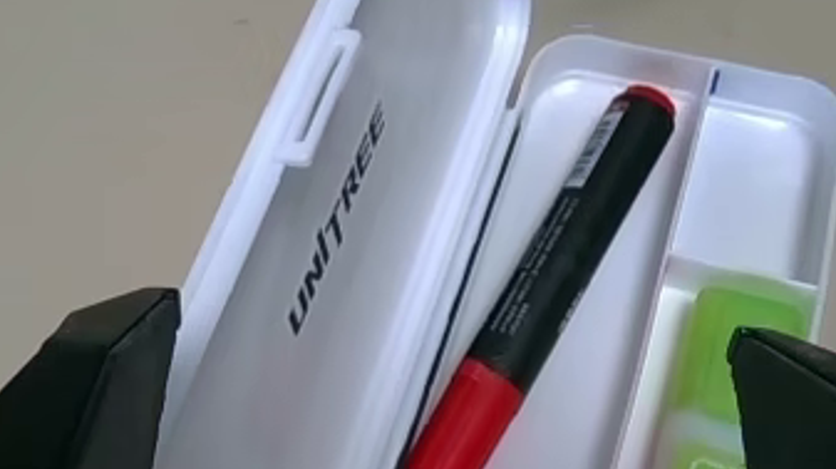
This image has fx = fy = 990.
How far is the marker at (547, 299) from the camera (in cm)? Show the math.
True span ~ 1.6 cm
Edges: (513, 280), (569, 312)
Span in pixels = sqrt((569 - 513)**2 + (312 - 280)**2) = 64 px
Depth = focal length * true span / span in pixels = 990 * 1.6 / 64 = 24.8 cm
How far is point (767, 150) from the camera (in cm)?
26.1
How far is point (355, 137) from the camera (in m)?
0.203
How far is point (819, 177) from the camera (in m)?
0.255
